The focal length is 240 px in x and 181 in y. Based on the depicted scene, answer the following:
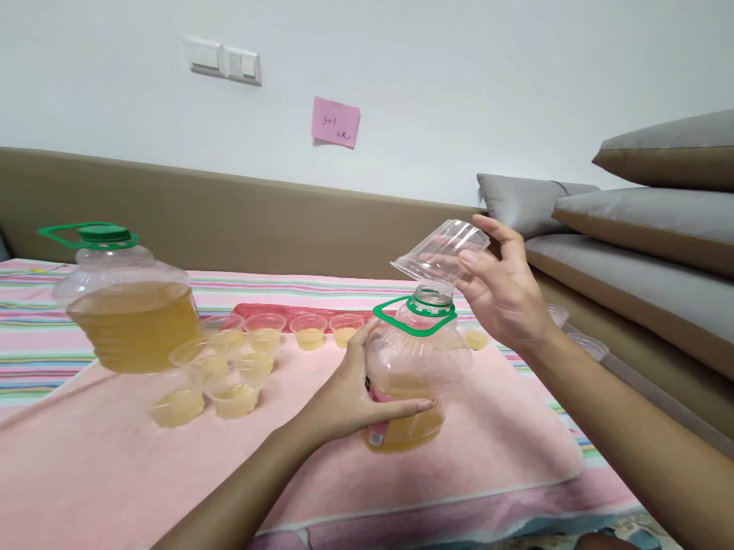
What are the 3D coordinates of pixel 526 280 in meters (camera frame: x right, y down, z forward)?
(0.133, 0.007, 0.188)

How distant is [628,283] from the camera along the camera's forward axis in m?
0.44

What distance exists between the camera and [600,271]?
19.83 inches

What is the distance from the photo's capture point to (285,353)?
50.6cm

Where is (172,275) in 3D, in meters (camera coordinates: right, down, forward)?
(-0.285, 0.001, 0.407)

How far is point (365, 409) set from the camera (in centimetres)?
23.8

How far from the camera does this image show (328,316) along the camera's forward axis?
617 millimetres

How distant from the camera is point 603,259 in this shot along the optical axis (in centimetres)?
51.3

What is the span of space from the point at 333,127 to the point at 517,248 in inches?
34.28

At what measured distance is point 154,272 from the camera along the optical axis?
384 mm

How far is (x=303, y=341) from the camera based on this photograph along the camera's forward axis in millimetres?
508

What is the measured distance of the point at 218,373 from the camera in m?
0.41

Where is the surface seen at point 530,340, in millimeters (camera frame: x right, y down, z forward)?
(131, 70, 180)

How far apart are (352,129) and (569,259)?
84.2cm

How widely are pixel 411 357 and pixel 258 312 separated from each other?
1.482 feet
